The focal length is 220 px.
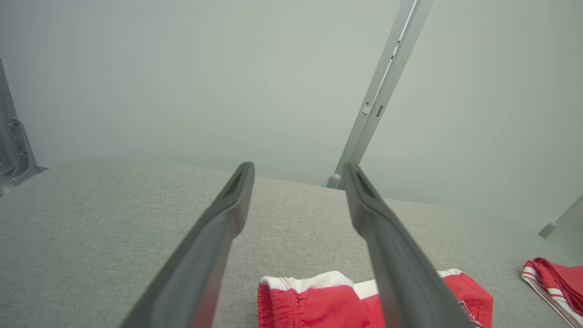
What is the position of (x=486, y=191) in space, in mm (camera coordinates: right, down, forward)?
(755, 134, 835)

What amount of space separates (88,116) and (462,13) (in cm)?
104.5

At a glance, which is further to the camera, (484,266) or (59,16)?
(59,16)

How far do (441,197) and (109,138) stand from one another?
115.3 cm

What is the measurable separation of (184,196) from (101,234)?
4.19 inches

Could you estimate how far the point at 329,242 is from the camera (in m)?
0.318

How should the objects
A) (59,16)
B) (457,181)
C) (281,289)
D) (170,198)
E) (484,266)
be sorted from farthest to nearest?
(457,181)
(59,16)
(484,266)
(170,198)
(281,289)

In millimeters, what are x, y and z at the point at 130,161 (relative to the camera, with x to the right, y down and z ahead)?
(-284, 9, 388)

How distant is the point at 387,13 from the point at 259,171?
560 millimetres

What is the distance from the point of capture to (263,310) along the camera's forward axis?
17.8 cm

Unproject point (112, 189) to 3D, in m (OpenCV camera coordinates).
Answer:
(-0.259, 0.047, 0.315)

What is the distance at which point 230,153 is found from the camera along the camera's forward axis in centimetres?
69.7

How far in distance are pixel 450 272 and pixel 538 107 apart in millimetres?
758

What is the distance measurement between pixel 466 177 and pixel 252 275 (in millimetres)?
885

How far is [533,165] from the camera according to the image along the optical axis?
78.5 cm

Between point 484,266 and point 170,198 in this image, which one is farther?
point 484,266

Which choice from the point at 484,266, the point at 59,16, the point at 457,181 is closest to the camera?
the point at 484,266

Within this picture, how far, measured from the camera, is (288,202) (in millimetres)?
378

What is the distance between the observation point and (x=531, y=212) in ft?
2.976

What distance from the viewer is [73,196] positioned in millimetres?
288

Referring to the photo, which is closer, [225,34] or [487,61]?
[225,34]

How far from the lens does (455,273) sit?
0.294 metres

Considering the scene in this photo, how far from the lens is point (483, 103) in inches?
26.16
